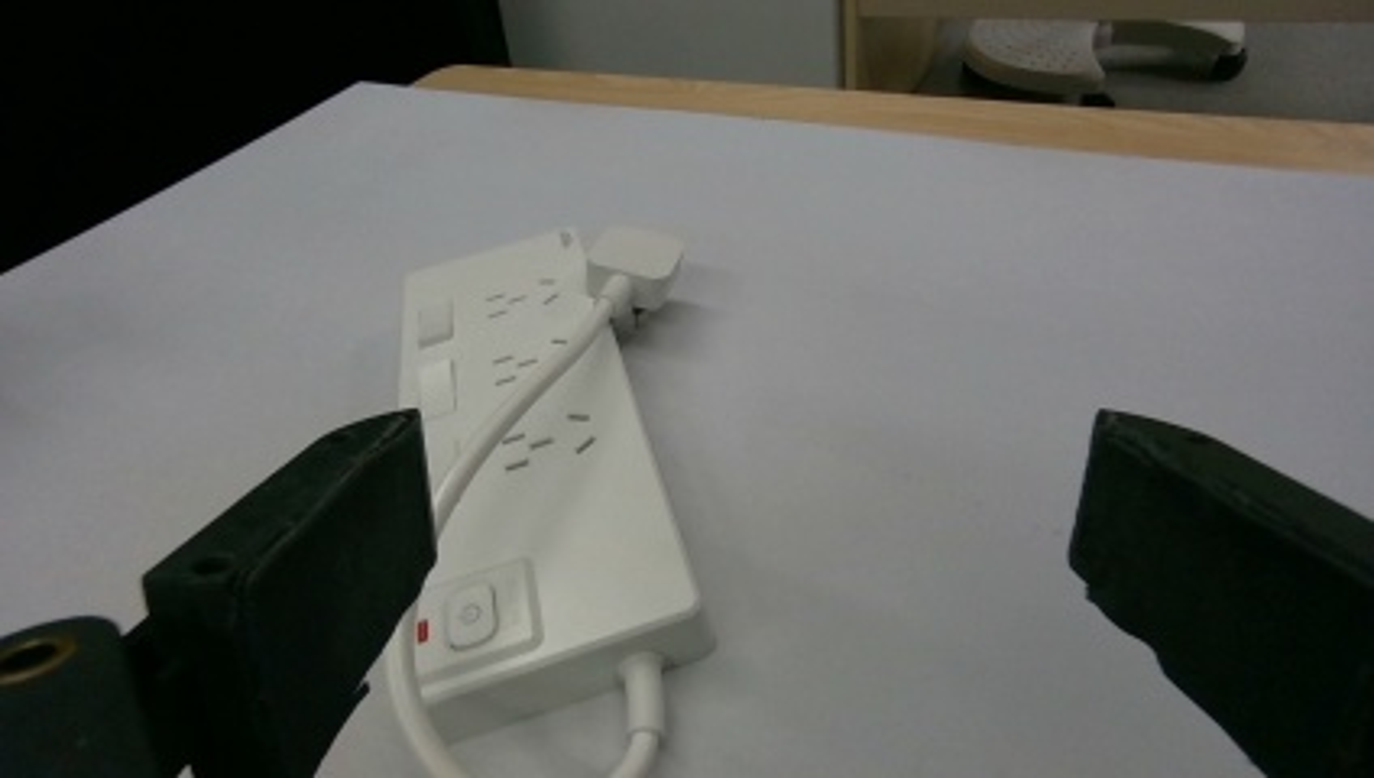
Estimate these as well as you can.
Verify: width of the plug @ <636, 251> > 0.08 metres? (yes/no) No.
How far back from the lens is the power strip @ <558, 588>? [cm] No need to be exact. ~19 centimetres.
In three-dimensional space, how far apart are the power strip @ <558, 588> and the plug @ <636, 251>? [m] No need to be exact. ~0.15 metres.
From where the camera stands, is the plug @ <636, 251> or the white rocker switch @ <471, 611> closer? The white rocker switch.
